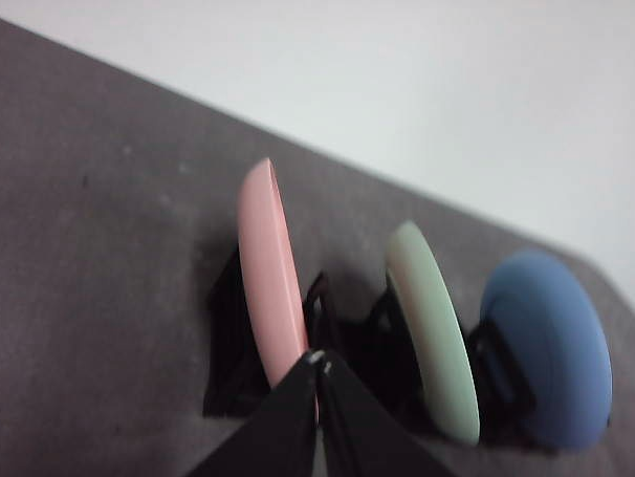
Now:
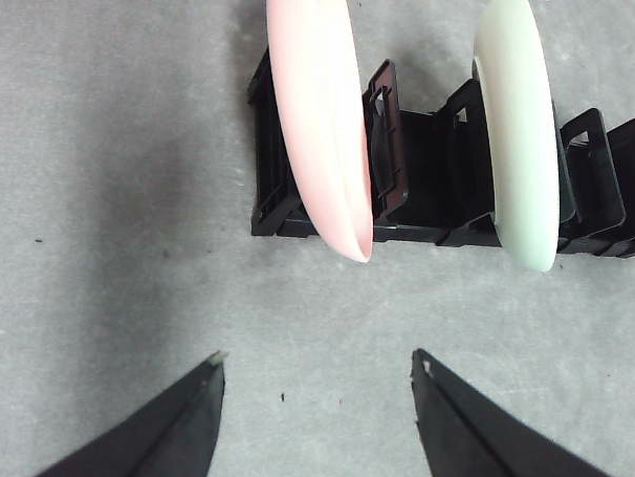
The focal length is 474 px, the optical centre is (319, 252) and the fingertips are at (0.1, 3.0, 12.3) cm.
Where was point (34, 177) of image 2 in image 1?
[5, 354]
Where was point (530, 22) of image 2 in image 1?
[422, 240]
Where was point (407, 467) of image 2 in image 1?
out of view
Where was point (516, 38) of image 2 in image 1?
[414, 249]
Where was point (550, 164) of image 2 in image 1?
[459, 346]
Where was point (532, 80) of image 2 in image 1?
[433, 280]
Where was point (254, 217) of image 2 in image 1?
[206, 398]
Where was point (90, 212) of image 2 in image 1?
[51, 387]
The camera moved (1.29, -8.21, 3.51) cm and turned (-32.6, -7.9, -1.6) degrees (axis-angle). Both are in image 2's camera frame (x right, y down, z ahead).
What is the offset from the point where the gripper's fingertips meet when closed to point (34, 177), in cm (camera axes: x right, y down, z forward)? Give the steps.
Same point in image 1: (5, 354)
Lens distortion: small
With the camera's turn undone = (5, 354) rotated by (32.6, 7.9, 1.6) degrees = (82, 70)
Parallax in y = 70 - 177 = -107 px
Pixels from centre = 70 - 252 = -182 px
Depth = (focal length × move down - pixels from centre × move ahead) / parallax = (474 × (-8.21) - (-182) × 3.51) / (-107) = (-3891.54 - (-638.82)) / (-107) = -3252.72 / (-107) = 30.4 cm
Right of the camera ≈ -18.1 cm
Down from the camera ≈ -4.7 cm
From the fingertips = (right, down, depth) - fingertips = (-18.1, -4.7, 30.4) - (0.1, 3.0, 12.3) = (-18.2, -7.7, 18.1) cm
If I closed now, would that point be between the fingertips? no
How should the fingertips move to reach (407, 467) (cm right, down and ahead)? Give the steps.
Same point in image 1: out of view, so can't triangulate
Estimated depth ≈ 34.2 cm
Right of the camera = (x - centre x) × depth / focal length = (407 - 319) × 34.2 / 474 = 6.3 cm
Down from the camera = (y - centre y) × depth / focal length = (467 - 252) × 34.2 / 474 = 15.5 cm
From the fingertips = (right, down, depth) - fingertips = (6.3, 15.5, 34.2) - (0.1, 3.0, 12.3) = (6.2, 12.5, 21.9) cm
If I closed now, would that point be between the fingertips? no
